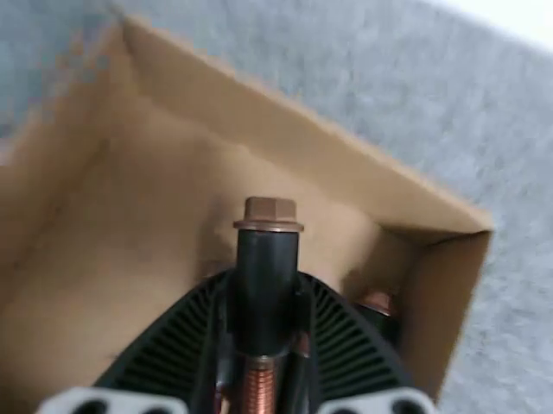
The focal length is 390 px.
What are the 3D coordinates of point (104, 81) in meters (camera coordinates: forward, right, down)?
(0.142, -0.066, -0.046)

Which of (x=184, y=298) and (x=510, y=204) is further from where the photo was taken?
(x=510, y=204)

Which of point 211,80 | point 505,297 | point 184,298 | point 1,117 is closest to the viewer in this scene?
point 184,298

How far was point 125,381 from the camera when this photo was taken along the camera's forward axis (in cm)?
7.9

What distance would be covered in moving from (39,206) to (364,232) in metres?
0.137

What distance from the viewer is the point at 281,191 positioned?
0.609 feet

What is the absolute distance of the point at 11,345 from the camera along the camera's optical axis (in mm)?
149

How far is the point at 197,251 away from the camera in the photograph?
0.172 metres

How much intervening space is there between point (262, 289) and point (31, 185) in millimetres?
87

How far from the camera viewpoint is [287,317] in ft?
0.393

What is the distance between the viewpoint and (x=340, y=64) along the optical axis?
21.2cm

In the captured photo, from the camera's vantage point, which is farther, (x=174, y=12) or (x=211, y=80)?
(x=174, y=12)

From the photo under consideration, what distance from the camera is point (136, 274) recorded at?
0.540 ft

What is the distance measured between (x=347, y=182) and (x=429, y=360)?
0.076 metres

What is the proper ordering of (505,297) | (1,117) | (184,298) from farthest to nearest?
(505,297) → (1,117) → (184,298)

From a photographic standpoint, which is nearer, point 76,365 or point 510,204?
point 76,365

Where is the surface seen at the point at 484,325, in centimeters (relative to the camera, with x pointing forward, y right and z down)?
(19.1, 9.7, 5.8)

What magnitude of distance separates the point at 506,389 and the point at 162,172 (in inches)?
7.51

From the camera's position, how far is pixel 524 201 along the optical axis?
21.3 cm

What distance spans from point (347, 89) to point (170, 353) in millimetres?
165

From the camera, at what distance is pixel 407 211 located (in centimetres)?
16.5

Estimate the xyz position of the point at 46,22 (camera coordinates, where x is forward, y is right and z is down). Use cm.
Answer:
(18.6, -11.5, -8.9)

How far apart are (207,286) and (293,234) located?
0.030 m
